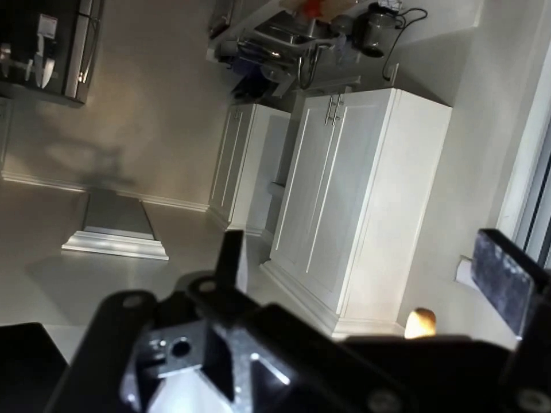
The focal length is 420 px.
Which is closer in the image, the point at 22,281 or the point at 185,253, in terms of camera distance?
the point at 22,281

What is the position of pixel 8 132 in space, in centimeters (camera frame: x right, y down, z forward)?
(-228.1, -63.5, 364.7)

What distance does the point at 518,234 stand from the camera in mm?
1520

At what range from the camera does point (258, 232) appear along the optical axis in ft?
11.036

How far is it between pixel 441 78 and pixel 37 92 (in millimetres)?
2944

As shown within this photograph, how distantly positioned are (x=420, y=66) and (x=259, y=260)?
1.416 m

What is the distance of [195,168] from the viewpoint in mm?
4214

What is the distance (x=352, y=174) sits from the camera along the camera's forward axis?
190.5cm

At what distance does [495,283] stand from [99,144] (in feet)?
13.766

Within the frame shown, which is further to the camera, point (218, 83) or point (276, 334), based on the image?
point (218, 83)

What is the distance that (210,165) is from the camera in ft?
13.982

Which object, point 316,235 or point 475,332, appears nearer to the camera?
point 475,332

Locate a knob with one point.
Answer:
[420, 323]

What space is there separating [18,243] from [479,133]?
215.8cm

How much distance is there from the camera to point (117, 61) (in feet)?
12.937

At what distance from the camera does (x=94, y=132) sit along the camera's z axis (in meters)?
3.914

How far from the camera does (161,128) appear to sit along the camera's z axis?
409.4cm

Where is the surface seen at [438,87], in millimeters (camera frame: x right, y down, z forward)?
(776, -568, 1994)
